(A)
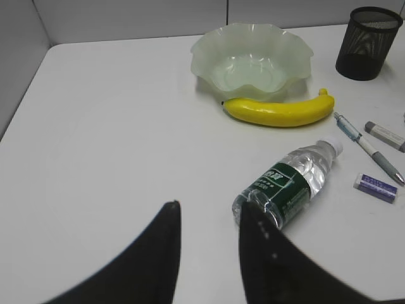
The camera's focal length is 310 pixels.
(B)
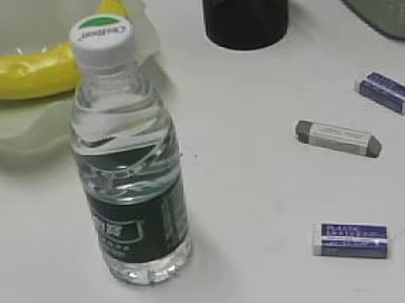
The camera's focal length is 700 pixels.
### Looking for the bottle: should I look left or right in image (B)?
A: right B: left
B: left

